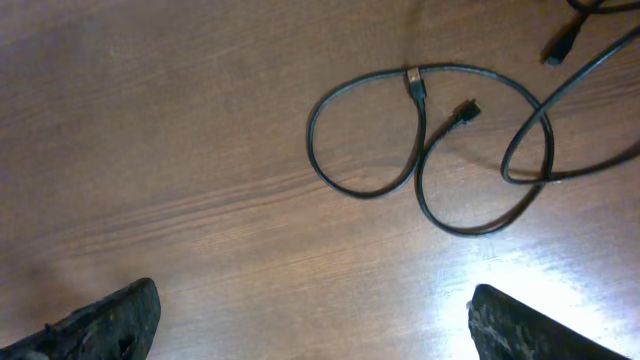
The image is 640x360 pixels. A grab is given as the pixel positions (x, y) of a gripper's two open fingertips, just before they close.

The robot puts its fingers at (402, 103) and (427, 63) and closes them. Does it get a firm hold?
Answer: No

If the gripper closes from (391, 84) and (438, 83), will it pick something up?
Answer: Yes

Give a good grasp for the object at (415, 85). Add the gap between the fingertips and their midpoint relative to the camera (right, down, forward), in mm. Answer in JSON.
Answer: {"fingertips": [[395, 87], [438, 82]], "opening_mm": 46, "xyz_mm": [107, -101, 348]}

